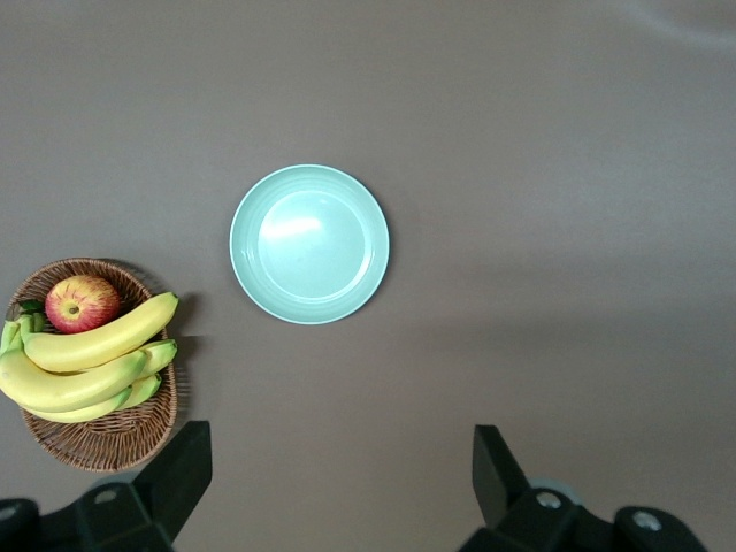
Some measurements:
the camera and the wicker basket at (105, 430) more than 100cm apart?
no
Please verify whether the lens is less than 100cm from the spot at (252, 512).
yes
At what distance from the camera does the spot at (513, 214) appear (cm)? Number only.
57.4
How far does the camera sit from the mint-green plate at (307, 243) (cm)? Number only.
57.1
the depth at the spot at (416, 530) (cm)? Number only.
61.6
